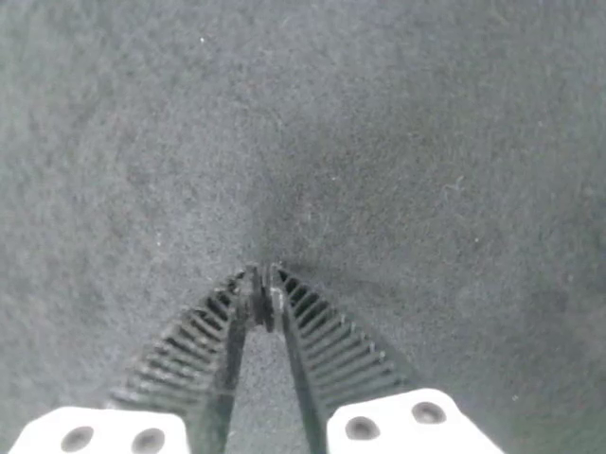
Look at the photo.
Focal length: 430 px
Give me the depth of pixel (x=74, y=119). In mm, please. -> 119 millimeters
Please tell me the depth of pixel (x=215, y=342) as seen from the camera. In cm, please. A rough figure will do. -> 9 centimeters
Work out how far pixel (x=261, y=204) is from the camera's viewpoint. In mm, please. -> 126 millimeters
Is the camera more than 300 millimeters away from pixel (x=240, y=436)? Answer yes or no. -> no
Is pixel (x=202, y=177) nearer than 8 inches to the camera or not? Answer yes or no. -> yes
